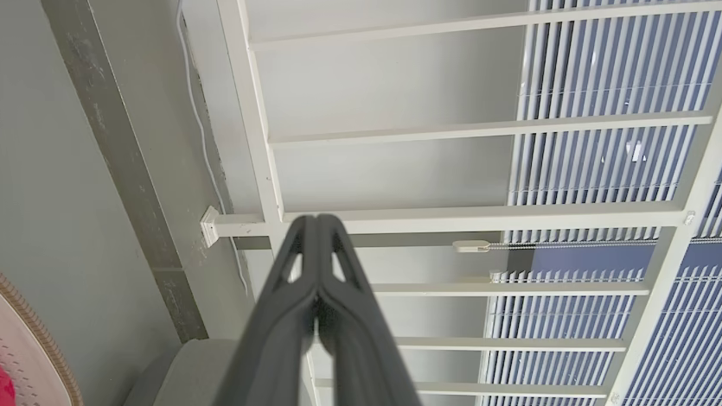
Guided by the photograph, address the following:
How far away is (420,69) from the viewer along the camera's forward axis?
100.0 centimetres

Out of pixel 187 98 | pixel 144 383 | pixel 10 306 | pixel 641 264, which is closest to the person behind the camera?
pixel 10 306

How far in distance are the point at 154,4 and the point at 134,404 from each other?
0.721m

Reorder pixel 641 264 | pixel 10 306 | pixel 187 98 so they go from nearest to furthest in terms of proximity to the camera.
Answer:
pixel 10 306
pixel 187 98
pixel 641 264

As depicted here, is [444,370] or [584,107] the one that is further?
[444,370]

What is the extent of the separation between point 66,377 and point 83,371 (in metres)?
0.233

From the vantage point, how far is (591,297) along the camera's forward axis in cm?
113.2

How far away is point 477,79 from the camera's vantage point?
1.015 m

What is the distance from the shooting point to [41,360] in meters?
0.405

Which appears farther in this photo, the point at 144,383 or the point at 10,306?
the point at 144,383

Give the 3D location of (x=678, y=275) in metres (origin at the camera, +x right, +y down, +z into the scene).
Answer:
(0.783, 0.181, 1.137)

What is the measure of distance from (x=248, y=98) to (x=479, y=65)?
53.8cm

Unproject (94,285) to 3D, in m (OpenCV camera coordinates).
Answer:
(-0.442, 0.138, 0.648)

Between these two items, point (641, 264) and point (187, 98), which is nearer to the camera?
point (187, 98)

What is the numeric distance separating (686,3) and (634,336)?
2.438 ft

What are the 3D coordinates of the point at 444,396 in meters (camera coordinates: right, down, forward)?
(0.253, 0.595, 1.341)

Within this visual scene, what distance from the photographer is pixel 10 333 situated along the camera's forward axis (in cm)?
38.1

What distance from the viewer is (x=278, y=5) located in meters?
0.917

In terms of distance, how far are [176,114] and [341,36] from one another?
370 mm

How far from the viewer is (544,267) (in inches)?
43.62

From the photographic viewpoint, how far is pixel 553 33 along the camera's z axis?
0.805 meters

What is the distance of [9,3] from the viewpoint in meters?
0.494

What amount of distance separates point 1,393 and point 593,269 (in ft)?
3.882
